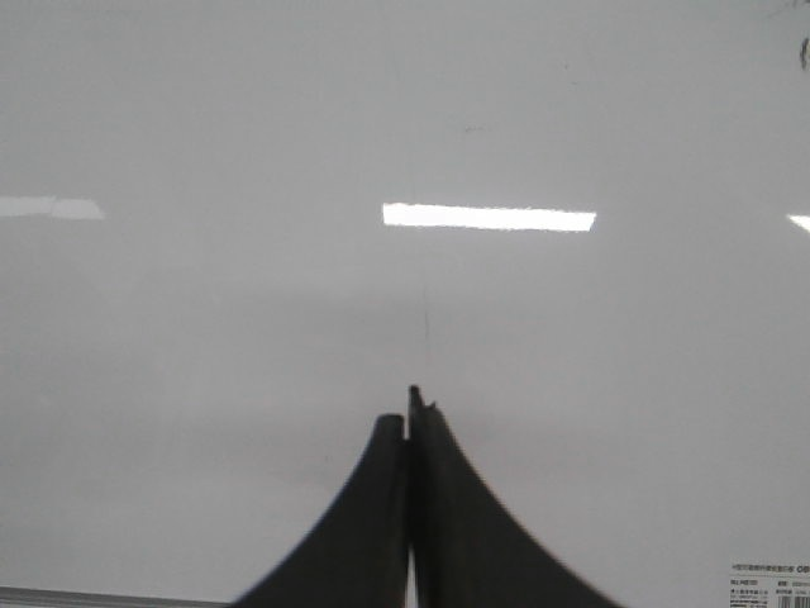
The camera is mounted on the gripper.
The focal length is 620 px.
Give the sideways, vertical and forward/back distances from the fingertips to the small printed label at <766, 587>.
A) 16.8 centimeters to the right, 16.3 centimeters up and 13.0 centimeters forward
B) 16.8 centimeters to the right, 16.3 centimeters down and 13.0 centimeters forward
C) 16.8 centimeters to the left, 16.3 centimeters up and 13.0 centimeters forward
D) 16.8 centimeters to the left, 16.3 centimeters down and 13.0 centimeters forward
B
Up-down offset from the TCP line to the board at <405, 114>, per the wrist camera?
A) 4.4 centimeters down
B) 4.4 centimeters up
B
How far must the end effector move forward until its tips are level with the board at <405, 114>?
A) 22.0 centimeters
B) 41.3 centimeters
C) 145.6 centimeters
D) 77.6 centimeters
A
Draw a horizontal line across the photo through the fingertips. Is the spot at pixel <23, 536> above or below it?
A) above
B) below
B
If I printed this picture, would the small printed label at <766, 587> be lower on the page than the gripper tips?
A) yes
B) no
A
